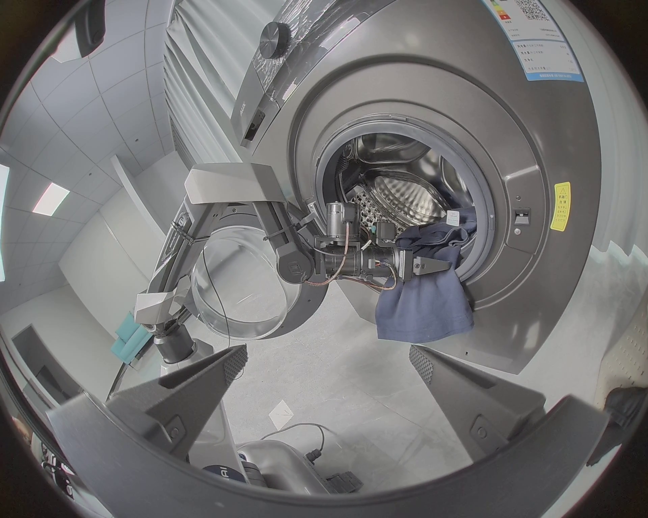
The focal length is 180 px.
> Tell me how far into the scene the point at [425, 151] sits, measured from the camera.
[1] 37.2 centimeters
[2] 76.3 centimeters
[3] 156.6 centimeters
[1]
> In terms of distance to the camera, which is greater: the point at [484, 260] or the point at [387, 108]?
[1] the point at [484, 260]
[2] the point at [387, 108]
[1]
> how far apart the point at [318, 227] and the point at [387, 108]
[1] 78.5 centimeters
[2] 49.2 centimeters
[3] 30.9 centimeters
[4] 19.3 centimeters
[3]
